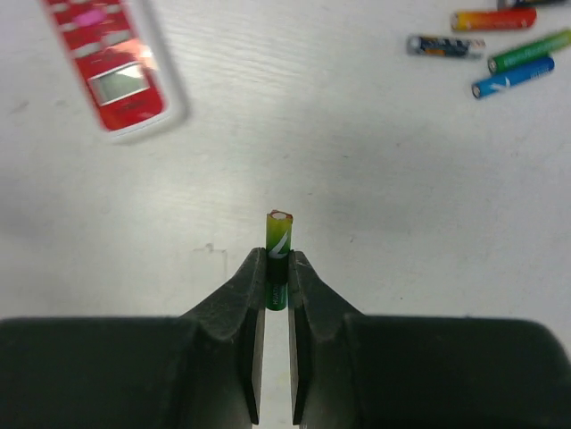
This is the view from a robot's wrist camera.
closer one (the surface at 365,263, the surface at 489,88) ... the surface at 489,88
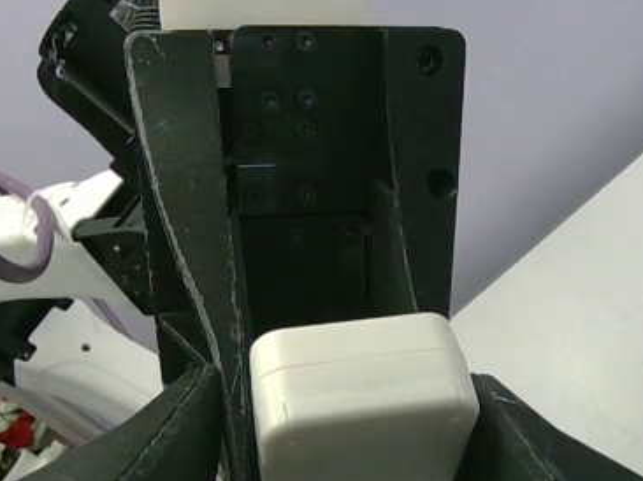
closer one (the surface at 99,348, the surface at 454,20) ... the surface at 99,348
